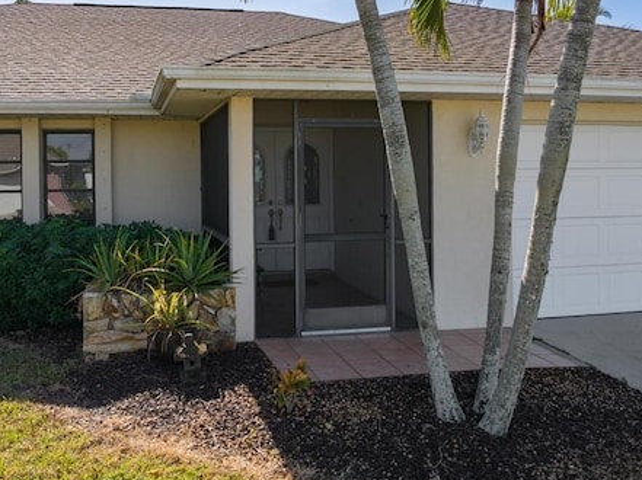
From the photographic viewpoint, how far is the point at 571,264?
320 inches

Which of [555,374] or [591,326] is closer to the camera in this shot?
[555,374]

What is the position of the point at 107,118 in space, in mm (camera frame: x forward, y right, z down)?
(8878, -3136, -1781)

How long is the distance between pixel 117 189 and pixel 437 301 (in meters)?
5.04

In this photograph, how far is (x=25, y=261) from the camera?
6.96 meters

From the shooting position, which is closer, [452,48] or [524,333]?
[524,333]

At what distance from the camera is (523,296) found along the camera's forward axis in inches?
164

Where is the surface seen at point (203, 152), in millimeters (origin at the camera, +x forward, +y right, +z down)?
(9225, -1786, -1333)

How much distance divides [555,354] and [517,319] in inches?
105

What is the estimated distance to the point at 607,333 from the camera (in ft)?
24.1

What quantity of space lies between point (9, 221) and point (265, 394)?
5.60 metres

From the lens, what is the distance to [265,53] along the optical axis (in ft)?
21.4

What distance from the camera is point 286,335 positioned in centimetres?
713

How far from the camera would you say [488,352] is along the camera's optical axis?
466 cm

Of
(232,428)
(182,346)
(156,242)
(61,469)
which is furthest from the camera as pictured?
(156,242)

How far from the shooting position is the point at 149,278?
6380mm

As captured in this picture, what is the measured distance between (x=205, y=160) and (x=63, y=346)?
3.46 m

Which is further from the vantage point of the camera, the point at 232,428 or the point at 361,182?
the point at 361,182

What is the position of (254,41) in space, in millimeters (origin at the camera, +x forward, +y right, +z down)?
(10861, -1201, -3553)

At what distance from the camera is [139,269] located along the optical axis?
21.2 ft

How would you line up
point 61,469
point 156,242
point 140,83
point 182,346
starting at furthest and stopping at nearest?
point 140,83
point 156,242
point 182,346
point 61,469

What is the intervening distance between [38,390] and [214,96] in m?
3.40

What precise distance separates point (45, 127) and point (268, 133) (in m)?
3.96
